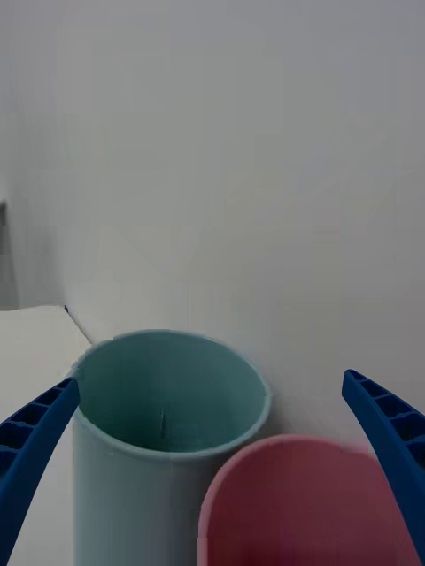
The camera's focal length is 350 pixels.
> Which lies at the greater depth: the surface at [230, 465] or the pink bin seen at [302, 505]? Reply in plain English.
Of the two, the surface at [230, 465] and the pink bin seen at [302, 505], the farther is the pink bin seen at [302, 505].
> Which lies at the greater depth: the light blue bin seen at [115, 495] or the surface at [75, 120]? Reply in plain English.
Of the two, the light blue bin seen at [115, 495] and the surface at [75, 120], the farther is the surface at [75, 120].
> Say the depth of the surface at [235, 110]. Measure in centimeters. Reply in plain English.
From the viewpoint of this photo, the surface at [235, 110] is 32.3 cm away.
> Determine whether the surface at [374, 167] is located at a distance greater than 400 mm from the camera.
No.
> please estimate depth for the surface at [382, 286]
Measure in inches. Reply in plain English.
The range from the camera to the surface at [382, 286] is 9.5 in.
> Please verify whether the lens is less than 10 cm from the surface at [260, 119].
No.
